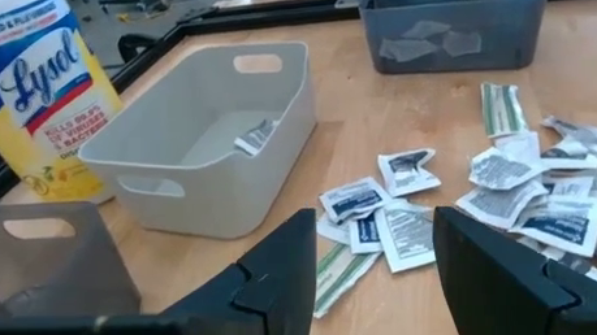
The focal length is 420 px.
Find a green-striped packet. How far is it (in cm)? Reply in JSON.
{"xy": [504, 117], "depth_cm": 38.7}
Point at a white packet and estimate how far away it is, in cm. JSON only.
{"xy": [409, 178], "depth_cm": 33.4}
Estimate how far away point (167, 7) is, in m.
3.686
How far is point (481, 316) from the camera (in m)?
0.079
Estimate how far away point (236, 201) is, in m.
0.301
